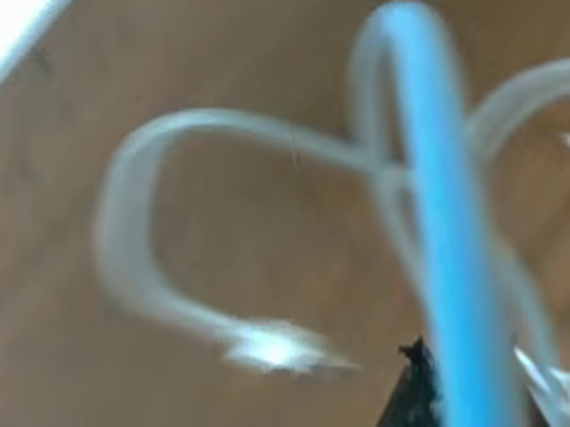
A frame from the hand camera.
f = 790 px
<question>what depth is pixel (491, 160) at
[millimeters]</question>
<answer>Maybe 331mm.</answer>
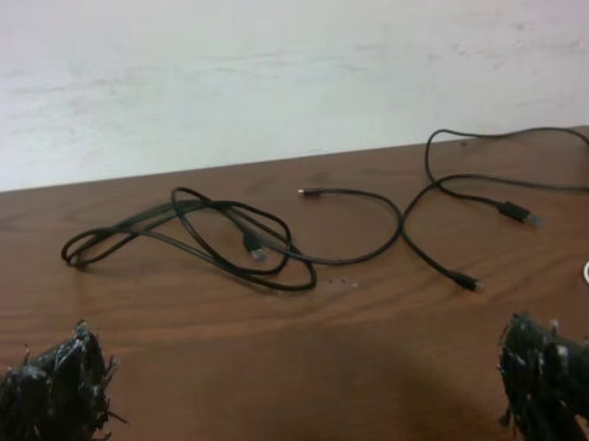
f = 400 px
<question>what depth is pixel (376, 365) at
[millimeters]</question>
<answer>Maybe 285mm.</answer>
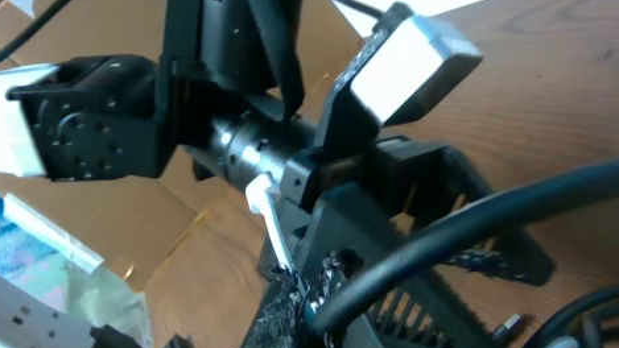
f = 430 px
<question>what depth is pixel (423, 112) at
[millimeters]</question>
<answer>Maybe 180mm.</answer>
